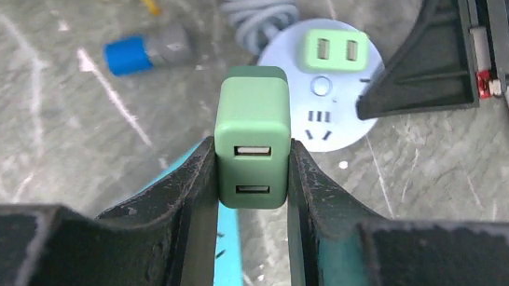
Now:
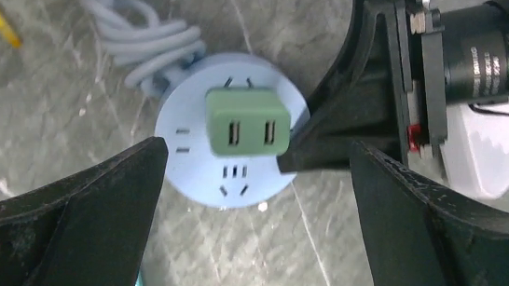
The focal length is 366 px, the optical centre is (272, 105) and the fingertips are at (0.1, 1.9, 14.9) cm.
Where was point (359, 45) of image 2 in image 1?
[430, 0]
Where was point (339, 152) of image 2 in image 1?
[414, 97]
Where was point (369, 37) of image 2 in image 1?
out of view
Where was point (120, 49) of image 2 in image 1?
[234, 7]
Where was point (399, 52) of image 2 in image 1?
out of view
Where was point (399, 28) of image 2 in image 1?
out of view
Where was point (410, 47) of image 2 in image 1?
out of view
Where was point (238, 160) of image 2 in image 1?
[322, 105]
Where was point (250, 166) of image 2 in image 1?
[332, 112]
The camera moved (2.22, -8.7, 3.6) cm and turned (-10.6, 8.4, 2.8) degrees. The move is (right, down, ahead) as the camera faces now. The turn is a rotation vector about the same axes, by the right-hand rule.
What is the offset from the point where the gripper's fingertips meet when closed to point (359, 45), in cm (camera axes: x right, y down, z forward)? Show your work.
Same point in image 1: (430, 0)
Lens distortion: small
Corrected for the turn = (430, 0) rotated by (10.6, -8.4, -2.8) degrees = (372, -77)
Shift in y = -77 − 45 = -122 px
Pixels from centre = -77 − 105 = -182 px
Depth = (focal length × move down − pixels from centre × move ahead) ÷ shift = (366 × (-8.7) − (-182) × 3.6) ÷ (-122) = (-3184.2 − (-655.2)) ÷ (-122) = -2529 ÷ (-122) = 20.7 cm
Right of the camera = (x − centre x) × depth ÷ focal length = (359 − 272) × 20.7 ÷ 366 = 4.9 cm
Down from the camera = (y − centre y) × depth ÷ focal length = (45 − 105) × 20.7 ÷ 366 = -3.4 cm
Offset = (right, down, depth) − fingertips = (4.9, -3.4, 20.7) − (0.1, 1.9, 14.9) = (4.8, -5.3, 5.8) cm
If I closed now, would that point be between the fingertips? no
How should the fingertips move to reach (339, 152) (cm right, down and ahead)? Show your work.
Same point in image 1: (414, 97)
Lens distortion: small
Corrected for the turn = (414, 97) rotated by (10.6, -8.4, -2.8) degrees = (355, 24)
Shift in y = 24 − 152 = -128 px
Pixels from centre = 24 − 105 = -81 px
Depth = (focal length × move down − pixels from centre × move ahead) ÷ shift = (366 × (-8.7) − (-81) × 3.6) ÷ (-128) = (-3184.2 − (-291.6)) ÷ (-128) = -2892.6 ÷ (-128) = 22.6 cm
Right of the camera = (x − centre x) × depth ÷ focal length = (339 − 272) × 22.6 ÷ 366 = 4.1 cm
Down from the camera = (y − centre y) × depth ÷ focal length = (152 − 105) × 22.6 ÷ 366 = 2.9 cm
Offset = (right, down, depth) − fingertips = (4.1, 2.9, 22.6) − (0.1, 1.9, 14.9) = (4.0, 1.0, 7.7) cm
If I closed now, would that point be between the fingertips? no
